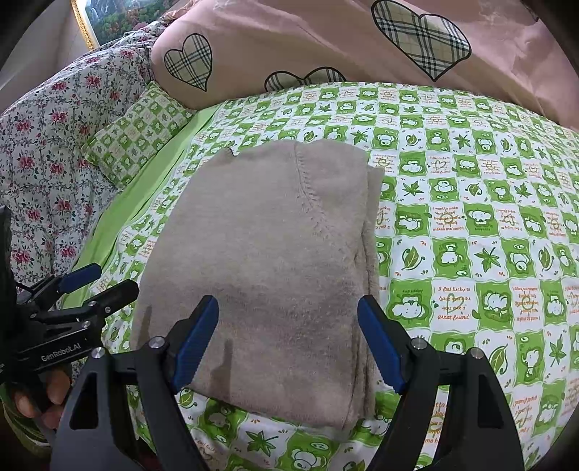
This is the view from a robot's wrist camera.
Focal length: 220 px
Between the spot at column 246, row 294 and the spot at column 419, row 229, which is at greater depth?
the spot at column 419, row 229
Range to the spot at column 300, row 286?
15.1 centimeters
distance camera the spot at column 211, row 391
13.6 centimeters
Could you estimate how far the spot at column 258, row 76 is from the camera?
44.2 centimeters
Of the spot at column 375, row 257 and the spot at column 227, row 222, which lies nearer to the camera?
the spot at column 375, row 257
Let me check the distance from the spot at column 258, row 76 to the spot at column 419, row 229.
50.7 centimeters
